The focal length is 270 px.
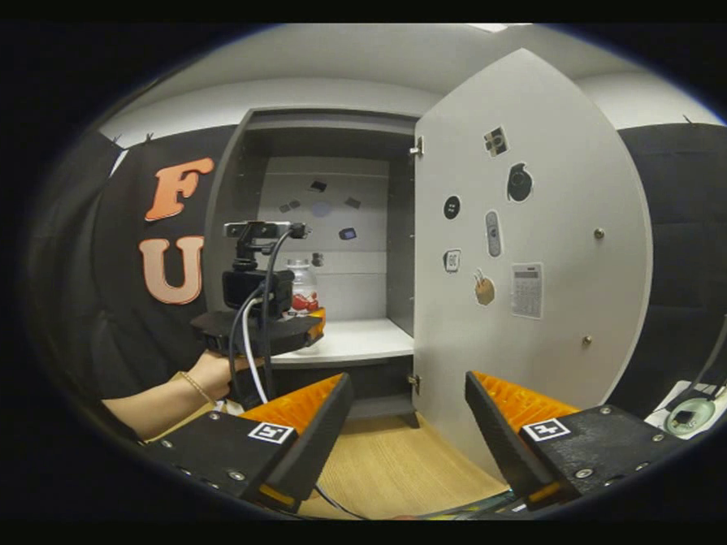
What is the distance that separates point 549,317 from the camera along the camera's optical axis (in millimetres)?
171

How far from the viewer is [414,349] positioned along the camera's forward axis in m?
0.486

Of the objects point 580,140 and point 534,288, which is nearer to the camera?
point 580,140

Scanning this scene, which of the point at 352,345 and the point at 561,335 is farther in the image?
the point at 352,345

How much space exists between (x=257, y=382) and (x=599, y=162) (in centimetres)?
34.4

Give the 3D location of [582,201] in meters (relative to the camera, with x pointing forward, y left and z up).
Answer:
(0.132, -0.157, 0.062)

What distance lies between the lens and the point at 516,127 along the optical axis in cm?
19.0

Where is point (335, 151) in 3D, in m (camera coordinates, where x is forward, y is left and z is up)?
(0.644, 0.090, 0.377)

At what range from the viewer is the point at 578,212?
138 millimetres

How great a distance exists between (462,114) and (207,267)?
0.484 meters

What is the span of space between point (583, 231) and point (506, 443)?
6.63 inches

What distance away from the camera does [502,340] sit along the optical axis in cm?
23.2

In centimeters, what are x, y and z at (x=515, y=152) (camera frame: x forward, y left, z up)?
(20.0, -14.5, 14.0)

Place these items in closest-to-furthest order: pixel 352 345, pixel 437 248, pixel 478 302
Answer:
pixel 478 302
pixel 437 248
pixel 352 345

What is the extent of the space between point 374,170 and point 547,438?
809 mm

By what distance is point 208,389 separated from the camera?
19.2cm

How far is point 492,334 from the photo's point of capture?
249 mm

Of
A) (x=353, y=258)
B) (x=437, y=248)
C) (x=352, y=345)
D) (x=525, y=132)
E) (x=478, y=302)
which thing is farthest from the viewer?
(x=353, y=258)

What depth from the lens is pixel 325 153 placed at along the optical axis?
2.168 ft

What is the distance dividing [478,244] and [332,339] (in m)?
0.420

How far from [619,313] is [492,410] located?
0.389 feet

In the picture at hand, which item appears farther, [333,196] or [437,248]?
[333,196]

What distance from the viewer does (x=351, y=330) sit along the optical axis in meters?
0.650
